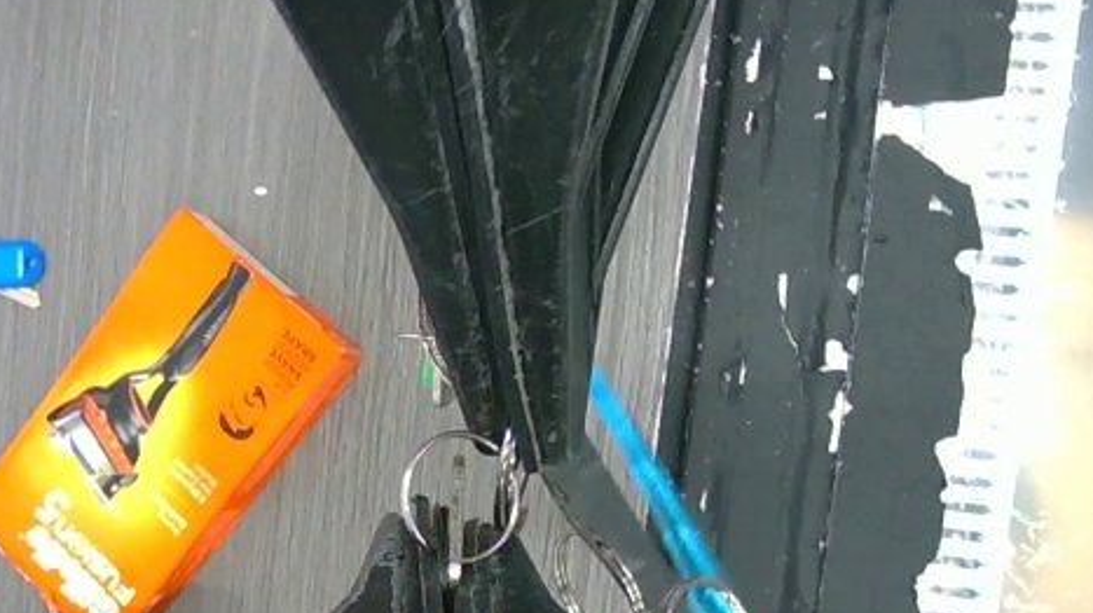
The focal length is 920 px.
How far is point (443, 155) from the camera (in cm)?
10.0
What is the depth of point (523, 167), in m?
0.098
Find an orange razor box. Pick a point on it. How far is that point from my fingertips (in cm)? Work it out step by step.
Where the fingertips would meet: pixel (454, 536), depth ≈ 14.9 cm
Orange razor box: pixel (209, 370), depth ≈ 39.8 cm
Forward = object depth − fingertip depth = 39.8 − 14.9 = 24.9 cm
Right of the fingertips ≈ -11.2 cm
Down from the fingertips ≈ -4.1 cm
Straight-line distance = √(forward² + right² + down²) = √(24.9² + (-11.2)² + (-4.1)²) = 27.6 cm
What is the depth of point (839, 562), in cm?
36.9
